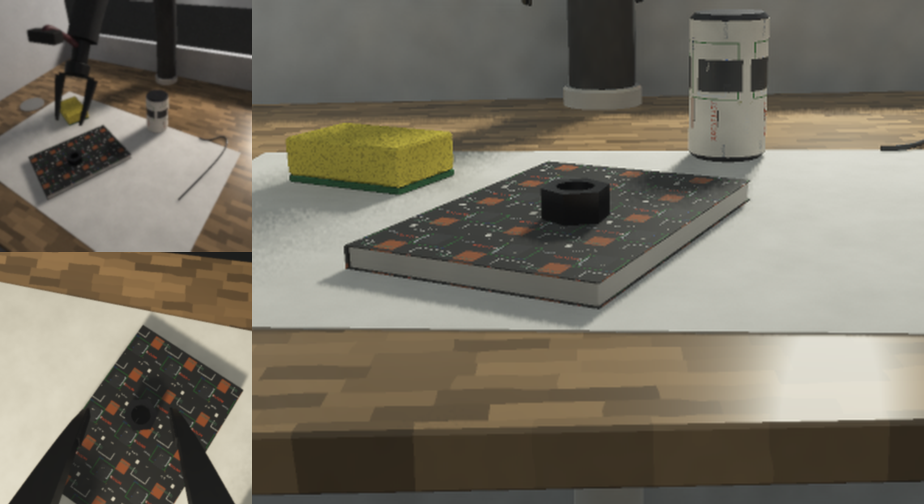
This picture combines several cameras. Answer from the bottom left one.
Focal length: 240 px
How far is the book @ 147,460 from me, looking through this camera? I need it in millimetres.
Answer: 313 mm
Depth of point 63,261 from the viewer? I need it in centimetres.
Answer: 39 cm
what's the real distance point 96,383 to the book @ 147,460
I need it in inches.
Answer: 5 in
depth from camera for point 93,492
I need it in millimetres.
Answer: 310 mm
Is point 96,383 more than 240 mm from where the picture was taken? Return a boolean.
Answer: true
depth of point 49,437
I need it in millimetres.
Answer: 342 mm
